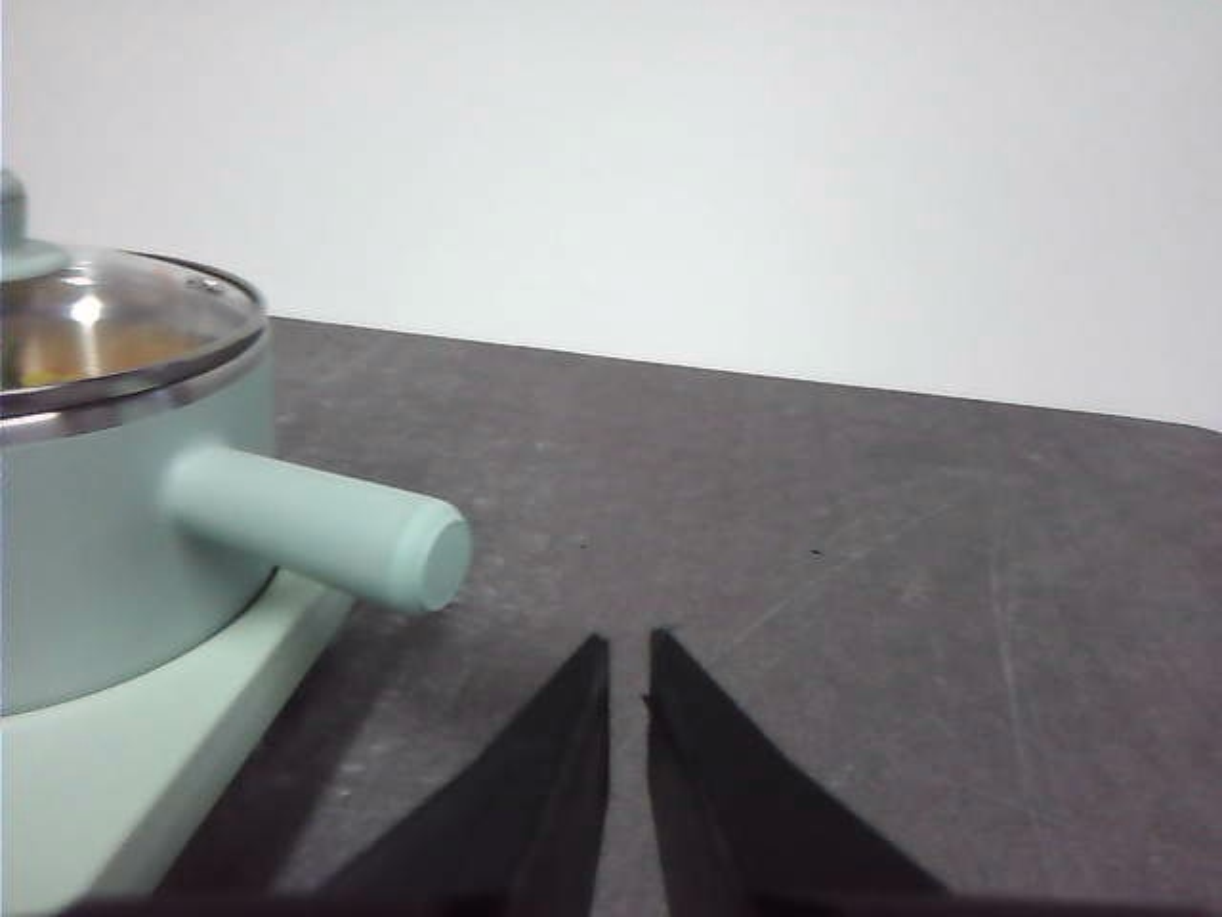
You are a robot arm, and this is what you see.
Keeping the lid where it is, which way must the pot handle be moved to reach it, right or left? Left.
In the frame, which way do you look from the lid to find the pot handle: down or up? Down.
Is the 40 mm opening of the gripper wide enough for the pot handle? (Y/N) Y.
